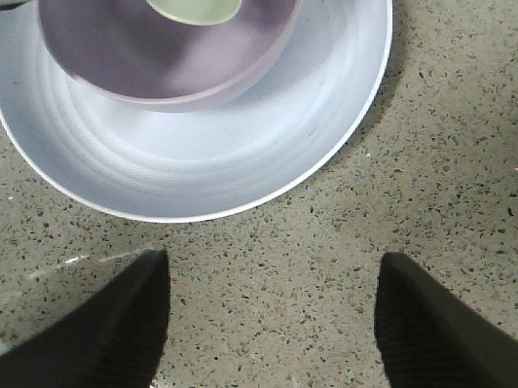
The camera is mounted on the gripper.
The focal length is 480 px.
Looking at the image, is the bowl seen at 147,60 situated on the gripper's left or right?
left
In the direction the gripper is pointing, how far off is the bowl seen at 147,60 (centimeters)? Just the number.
17.8
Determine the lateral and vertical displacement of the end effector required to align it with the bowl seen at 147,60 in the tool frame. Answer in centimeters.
left by 7.1 and up by 2.8
